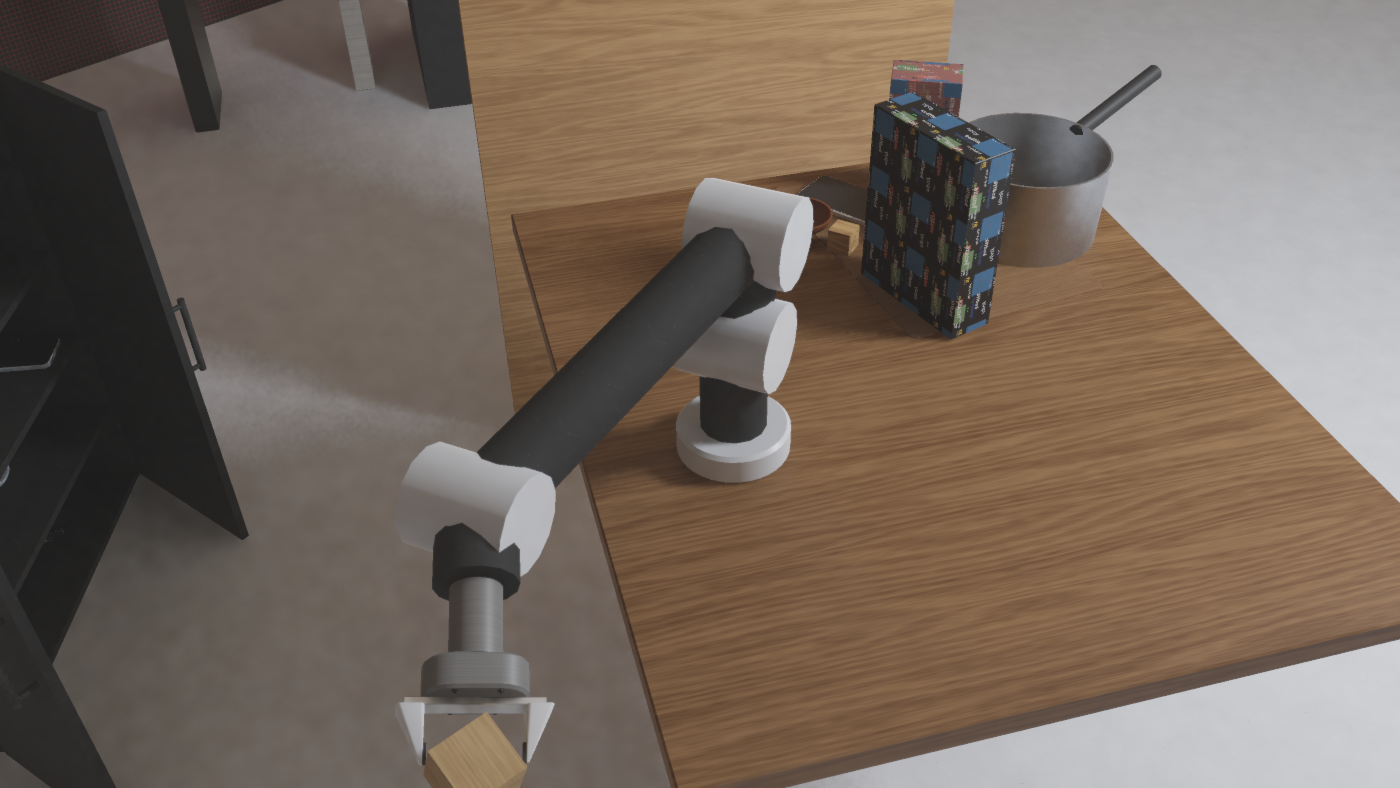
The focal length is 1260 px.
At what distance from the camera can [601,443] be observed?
4.403 ft

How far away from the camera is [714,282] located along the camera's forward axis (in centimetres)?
114.5

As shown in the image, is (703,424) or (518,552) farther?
(703,424)

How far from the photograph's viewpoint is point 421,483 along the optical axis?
1.023 metres

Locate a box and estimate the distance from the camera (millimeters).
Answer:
[935,212], 1415 millimeters

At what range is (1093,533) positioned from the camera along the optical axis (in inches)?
48.39

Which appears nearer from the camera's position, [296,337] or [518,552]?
[518,552]

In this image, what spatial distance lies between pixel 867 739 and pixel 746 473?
1.062 feet

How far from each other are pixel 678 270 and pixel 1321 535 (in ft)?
2.209

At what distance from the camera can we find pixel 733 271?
1156 mm

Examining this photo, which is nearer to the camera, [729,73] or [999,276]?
[999,276]

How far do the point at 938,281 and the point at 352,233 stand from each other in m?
1.854

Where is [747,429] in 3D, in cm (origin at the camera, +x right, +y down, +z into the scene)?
(4.8, 3.6, 127.8)

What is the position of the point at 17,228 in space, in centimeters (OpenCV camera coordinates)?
(-106.1, -25.7, 196.6)

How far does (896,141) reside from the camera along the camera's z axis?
143.0 cm

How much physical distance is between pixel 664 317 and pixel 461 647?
0.338 metres

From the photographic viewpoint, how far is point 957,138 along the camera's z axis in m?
1.373

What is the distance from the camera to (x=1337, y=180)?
3.071m
